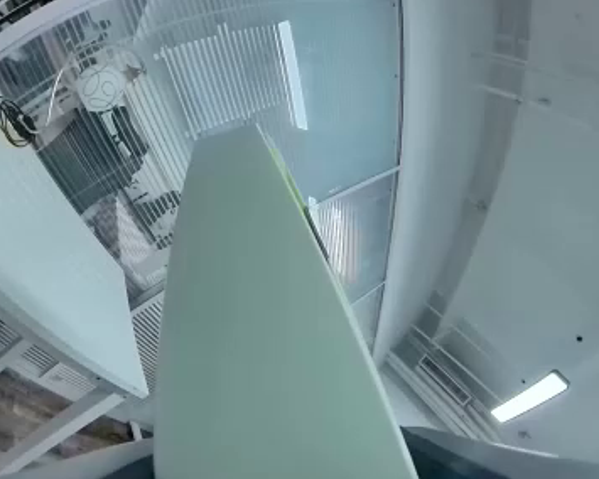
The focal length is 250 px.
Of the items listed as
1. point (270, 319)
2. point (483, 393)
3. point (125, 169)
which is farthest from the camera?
point (483, 393)

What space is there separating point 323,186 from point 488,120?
4.444 feet

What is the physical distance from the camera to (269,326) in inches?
3.30

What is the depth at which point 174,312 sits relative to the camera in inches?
3.65

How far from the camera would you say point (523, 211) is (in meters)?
1.57

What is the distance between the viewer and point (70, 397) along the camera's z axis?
841 millimetres

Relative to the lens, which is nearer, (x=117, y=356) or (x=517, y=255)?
(x=117, y=356)

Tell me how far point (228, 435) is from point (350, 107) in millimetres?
1257

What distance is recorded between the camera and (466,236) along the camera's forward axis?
2050mm

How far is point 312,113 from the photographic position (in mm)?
1052

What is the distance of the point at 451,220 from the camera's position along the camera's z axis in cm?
193.3

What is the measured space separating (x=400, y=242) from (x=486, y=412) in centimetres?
215.5

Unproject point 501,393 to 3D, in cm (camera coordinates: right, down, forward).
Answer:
(213.2, 144.4, 187.9)

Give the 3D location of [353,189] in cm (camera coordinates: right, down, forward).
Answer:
(27.6, -26.2, 134.1)

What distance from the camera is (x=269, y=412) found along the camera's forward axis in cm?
6.1

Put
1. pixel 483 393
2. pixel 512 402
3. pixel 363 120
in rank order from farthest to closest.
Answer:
pixel 483 393 → pixel 512 402 → pixel 363 120

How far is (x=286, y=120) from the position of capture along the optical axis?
1.01m

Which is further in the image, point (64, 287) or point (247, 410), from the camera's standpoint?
point (64, 287)

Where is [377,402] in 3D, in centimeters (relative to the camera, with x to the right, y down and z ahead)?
(2.3, 4.5, 6.0)

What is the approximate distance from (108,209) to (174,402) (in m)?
1.00

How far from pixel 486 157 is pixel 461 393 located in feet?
7.71

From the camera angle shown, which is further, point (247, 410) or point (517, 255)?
point (517, 255)

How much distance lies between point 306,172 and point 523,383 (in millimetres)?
2605
